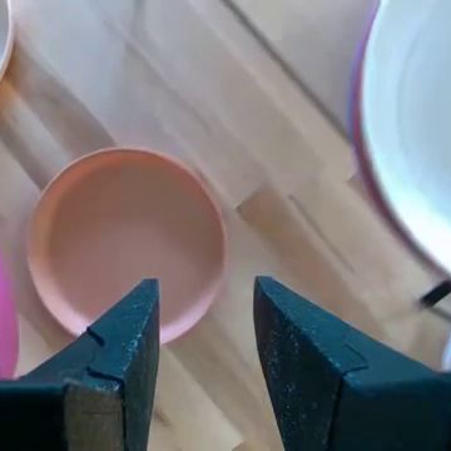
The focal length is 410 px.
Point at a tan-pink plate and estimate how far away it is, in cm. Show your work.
Position in the image: (124, 238)
Edges: (29, 234), (226, 253)
Size in the image = sqrt((226 - 29)^2 + (253 - 234)^2) = 198 px
Physical size ≈ 18.8 cm
Depth = focal length * physical size / size in the image = 410 * 18.8 / 198 = 38.9 cm
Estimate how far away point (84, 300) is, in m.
0.40
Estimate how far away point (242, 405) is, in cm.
38.1
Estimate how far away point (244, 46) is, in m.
0.37
